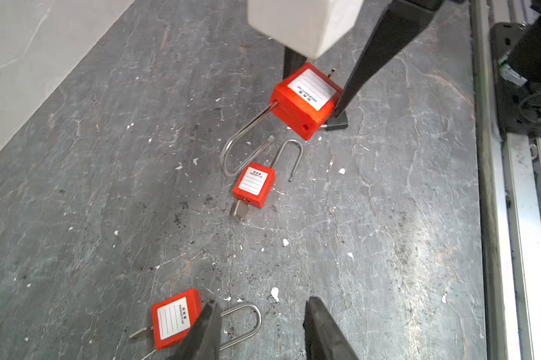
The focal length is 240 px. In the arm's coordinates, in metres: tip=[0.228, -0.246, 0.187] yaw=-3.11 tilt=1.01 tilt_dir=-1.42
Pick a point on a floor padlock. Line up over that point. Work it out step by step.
Floor padlock: at (174, 319)
Going straight down, the gripper lands at: (290, 327)
Error right in the picture: about -0.113 m
Error up in the picture: about 0.007 m
Picture right, in the arm's axes = (cos(yaw), sin(yaw)) = (cos(-3.11), sin(-3.11)) = (-1.000, -0.032)
Picture up, in the arm's axes = (-sin(yaw), cos(yaw)) = (0.032, -1.000)
Move = error right * picture right + error up * picture up = -0.113 * (-1.000, -0.032) + 0.007 * (0.032, -1.000) = (0.113, -0.003) m
Goal = tip + move = (0.228, -0.246) + (0.113, -0.003) = (0.341, -0.249) m
Distance to move = sqrt(0.113^2 + (-0.003)^2) = 0.113 m
Lined up before moving (within 0.02 m)? 0.113 >= 0.02, so no
